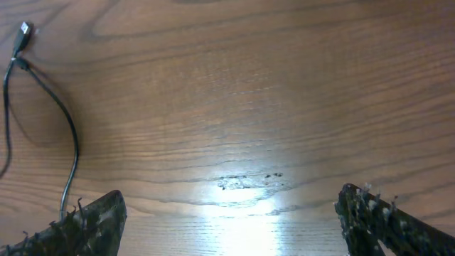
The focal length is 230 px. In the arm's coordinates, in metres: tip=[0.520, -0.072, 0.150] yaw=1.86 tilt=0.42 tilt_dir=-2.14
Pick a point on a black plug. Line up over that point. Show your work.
Black plug: pixel (24, 33)
Where the gripper would land: (267, 143)
Error right in the image ≈ -0.332 m
Error up in the image ≈ 0.136 m
Image right, in the arm's axes = (cos(yaw), sin(yaw)) = (cos(1.86), sin(1.86)) = (-0.285, 0.958)
Image up, in the arm's axes = (-sin(yaw), cos(yaw)) = (-0.958, -0.285)
Move = error right * image right + error up * image up = -0.332 * (-0.285, 0.958) + 0.136 * (-0.958, -0.285) = (-0.036, -0.357) m
Target = tip + move = (0.520, -0.072) + (-0.036, -0.357) = (0.484, -0.429) m
Length of the move = sqrt((-0.036)^2 + (-0.357)^2) = 0.359 m
Lined up to begin with (within 0.02 m)? 0.359 >= 0.02, so no
